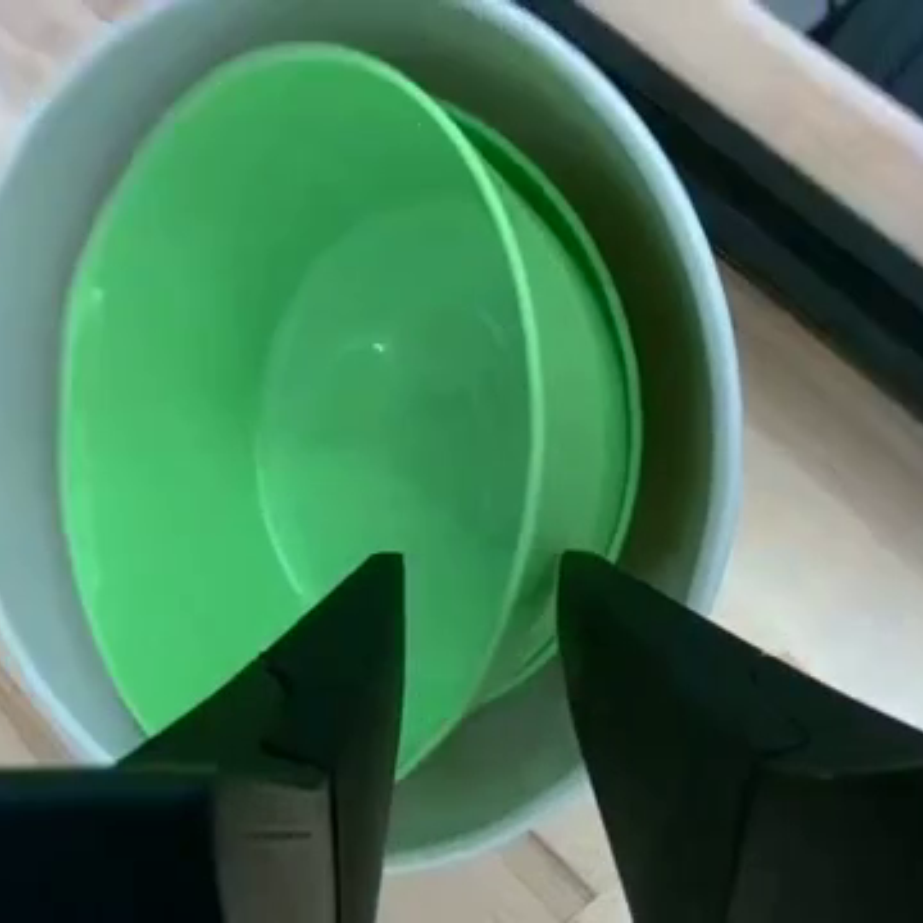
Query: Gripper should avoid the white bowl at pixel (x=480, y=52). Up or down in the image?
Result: down
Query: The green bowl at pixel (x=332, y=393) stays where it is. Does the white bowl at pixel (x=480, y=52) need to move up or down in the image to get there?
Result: down
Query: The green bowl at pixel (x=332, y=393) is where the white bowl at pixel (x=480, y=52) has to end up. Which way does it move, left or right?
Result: left
